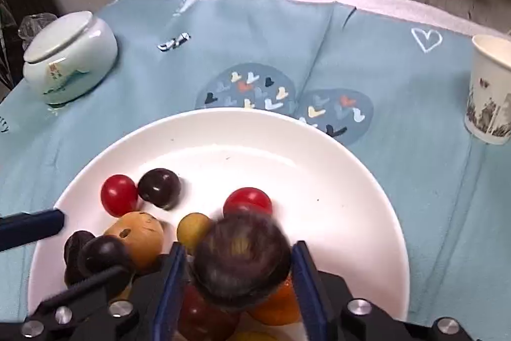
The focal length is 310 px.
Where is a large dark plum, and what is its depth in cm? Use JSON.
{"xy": [242, 261], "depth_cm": 10.3}
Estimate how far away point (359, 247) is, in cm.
17.7
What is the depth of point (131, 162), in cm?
24.2
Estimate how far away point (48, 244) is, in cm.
19.9
